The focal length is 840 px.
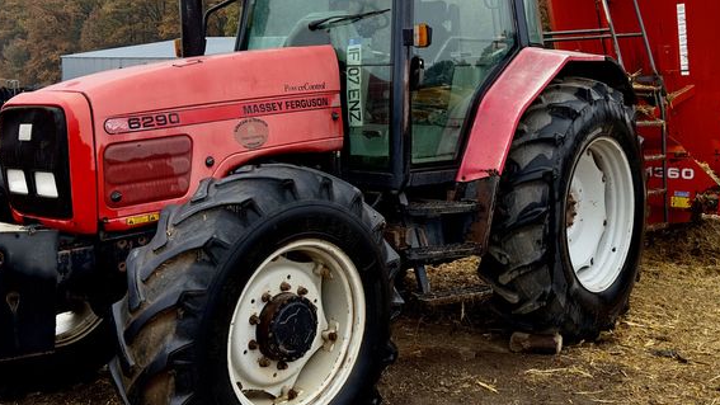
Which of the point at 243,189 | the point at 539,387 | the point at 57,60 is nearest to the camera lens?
the point at 243,189

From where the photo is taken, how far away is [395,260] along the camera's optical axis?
3463 mm

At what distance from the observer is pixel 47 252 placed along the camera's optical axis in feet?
10.5

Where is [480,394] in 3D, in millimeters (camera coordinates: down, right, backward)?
(929, 589, -4095)

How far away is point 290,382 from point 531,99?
205cm

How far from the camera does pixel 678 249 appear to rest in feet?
23.0

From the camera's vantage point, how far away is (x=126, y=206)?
3414 millimetres

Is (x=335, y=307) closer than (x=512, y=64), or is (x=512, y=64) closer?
(x=335, y=307)

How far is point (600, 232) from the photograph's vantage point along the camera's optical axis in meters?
5.20

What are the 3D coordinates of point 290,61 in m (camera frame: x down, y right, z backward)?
(-0.66, -0.32, -3.89)

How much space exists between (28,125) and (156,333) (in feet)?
3.84

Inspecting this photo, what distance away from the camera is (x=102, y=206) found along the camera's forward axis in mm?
3356

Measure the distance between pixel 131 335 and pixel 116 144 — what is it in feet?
2.74

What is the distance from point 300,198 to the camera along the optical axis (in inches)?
125

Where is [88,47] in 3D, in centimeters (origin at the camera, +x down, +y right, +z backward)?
(-1053, -1834, -5748)

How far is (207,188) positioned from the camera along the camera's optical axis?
10.4 feet

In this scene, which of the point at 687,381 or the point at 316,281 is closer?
the point at 316,281

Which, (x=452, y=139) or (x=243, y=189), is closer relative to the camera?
(x=243, y=189)

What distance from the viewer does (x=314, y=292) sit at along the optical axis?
341 centimetres

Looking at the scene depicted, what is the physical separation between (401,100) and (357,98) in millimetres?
227

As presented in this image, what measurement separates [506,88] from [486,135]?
333 millimetres

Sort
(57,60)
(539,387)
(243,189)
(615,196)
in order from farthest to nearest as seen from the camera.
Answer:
(57,60)
(615,196)
(539,387)
(243,189)

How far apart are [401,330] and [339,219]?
78.6 inches
